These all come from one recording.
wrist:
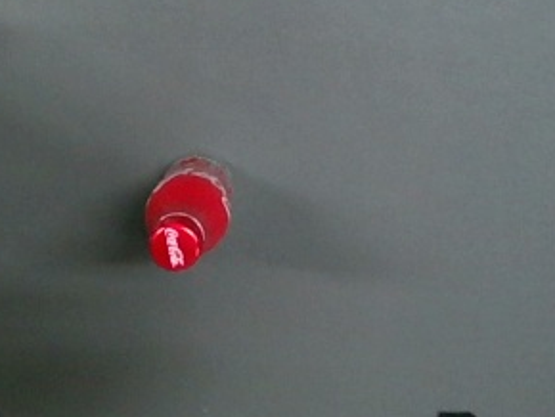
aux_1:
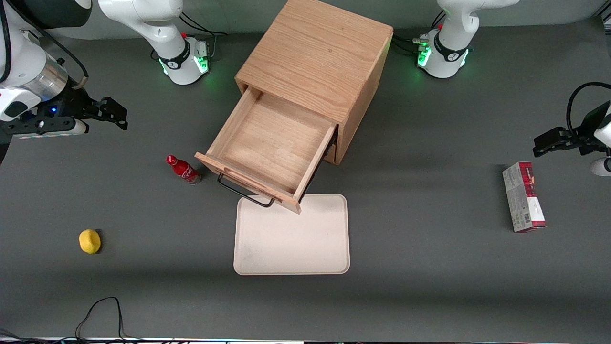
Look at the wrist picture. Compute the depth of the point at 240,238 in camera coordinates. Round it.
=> 23 in
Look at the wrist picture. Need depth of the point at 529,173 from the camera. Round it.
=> 23 in
